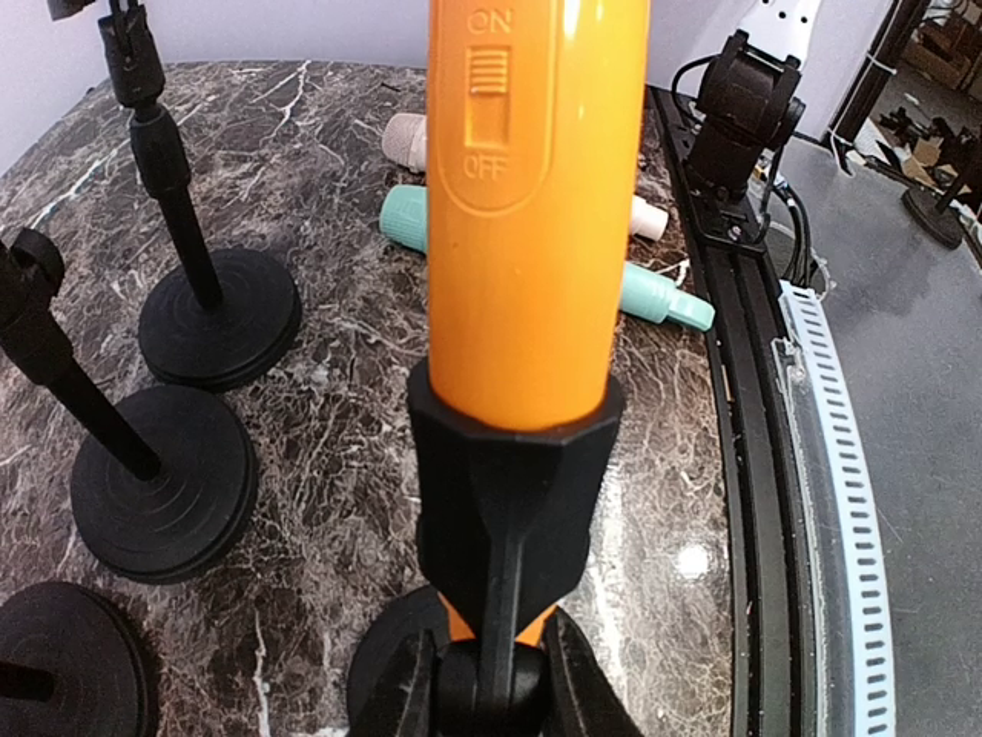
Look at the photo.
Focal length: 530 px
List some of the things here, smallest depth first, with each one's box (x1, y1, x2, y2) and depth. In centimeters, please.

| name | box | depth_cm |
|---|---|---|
| black round-base stand | [71, 387, 258, 585] | 21.8 |
| black round-base stand | [347, 587, 450, 725] | 22.5 |
| black round-base stand | [138, 249, 302, 393] | 29.2 |

